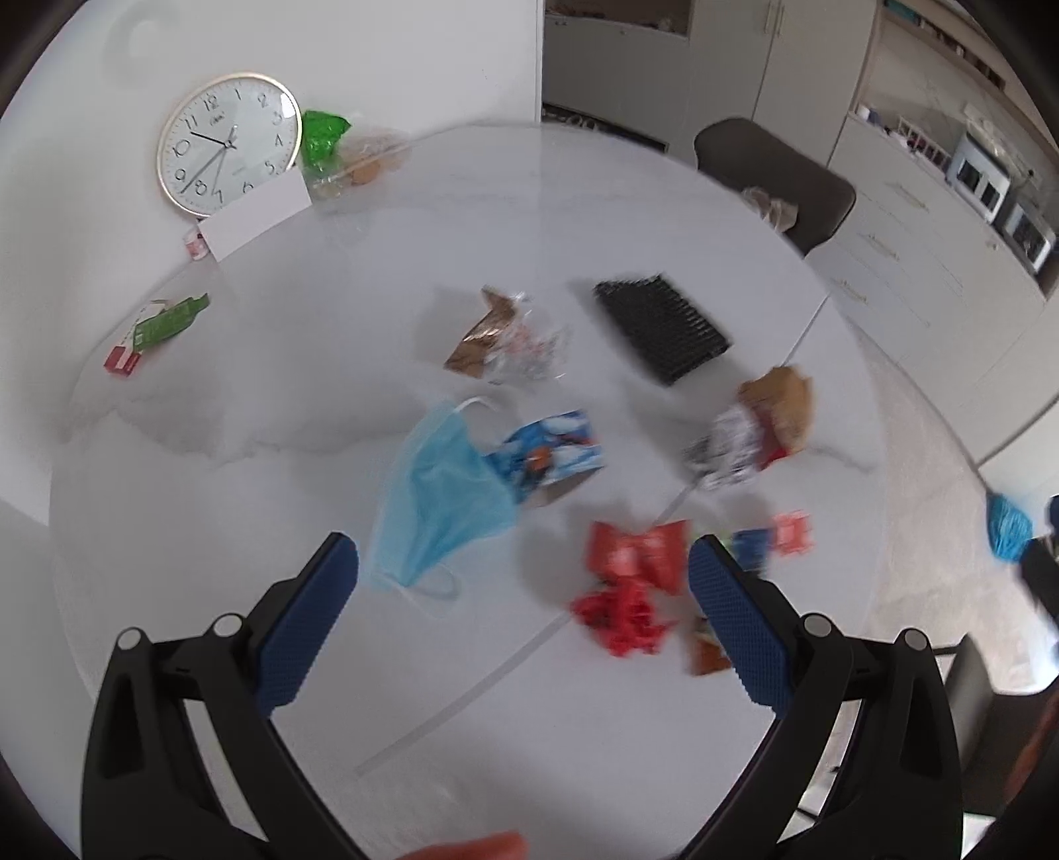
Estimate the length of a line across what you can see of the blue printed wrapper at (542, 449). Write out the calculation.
Physical span ≈ 4.8 cm
Endpoints: (531, 423), (557, 484)
Span in pixels = √((557 − 531)² + (484 − 423)²) = 66 px
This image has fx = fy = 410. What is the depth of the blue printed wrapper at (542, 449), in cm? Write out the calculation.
Distance = focal length × physical span ÷ span in pixels = 410 × 4.8 ÷ 66 = 29.8 cm
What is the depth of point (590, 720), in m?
0.233
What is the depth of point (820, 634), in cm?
5.9
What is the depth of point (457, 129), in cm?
68.8
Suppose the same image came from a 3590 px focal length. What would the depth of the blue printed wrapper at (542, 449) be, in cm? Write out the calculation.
Distance = focal length × physical span ÷ span in pixels = 3590 × 4.8 ÷ 66 = 261.1 cm
